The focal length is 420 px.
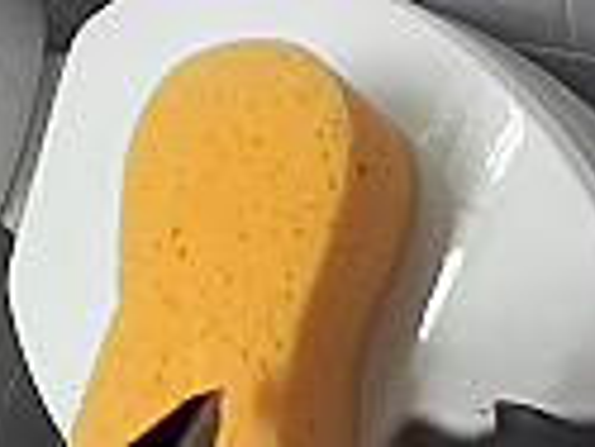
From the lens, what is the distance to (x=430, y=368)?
0.164 metres

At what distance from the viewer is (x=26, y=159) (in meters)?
0.388

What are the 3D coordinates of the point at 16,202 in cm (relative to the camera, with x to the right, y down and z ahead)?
(-27.2, -2.1, 39.3)

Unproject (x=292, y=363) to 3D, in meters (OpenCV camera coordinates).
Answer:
(-0.002, 0.046, 0.134)

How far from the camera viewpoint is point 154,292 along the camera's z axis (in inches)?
6.55

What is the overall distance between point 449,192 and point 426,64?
2.29 inches

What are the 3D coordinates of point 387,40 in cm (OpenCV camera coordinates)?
(4.2, -8.5, 19.4)

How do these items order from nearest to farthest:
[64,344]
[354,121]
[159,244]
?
[354,121] < [159,244] < [64,344]

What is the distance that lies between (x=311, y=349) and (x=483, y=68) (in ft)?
0.423

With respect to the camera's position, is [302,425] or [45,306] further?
[45,306]

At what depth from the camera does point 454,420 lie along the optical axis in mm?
155

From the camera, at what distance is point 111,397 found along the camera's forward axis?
172mm

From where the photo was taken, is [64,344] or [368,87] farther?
[64,344]

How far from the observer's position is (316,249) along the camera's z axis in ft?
0.435

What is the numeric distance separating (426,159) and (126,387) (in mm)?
157

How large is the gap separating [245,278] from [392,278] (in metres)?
0.065

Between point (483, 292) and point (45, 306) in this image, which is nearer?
point (483, 292)

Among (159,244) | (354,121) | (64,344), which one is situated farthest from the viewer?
(64,344)

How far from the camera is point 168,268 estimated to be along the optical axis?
0.164 metres

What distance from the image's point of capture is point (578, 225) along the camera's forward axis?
145mm

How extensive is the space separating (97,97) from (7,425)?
32.78 inches

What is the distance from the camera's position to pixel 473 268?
0.531ft

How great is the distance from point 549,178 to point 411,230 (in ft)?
0.173
